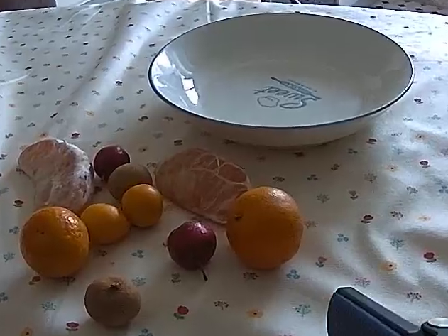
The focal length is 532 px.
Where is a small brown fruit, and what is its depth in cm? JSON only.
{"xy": [113, 302], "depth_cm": 25.4}
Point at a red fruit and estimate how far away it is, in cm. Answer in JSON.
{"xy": [192, 243], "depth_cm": 28.2}
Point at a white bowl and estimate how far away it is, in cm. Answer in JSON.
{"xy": [388, 63], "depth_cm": 39.8}
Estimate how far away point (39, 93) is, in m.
0.50
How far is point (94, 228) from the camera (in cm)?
30.8
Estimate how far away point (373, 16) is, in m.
0.56
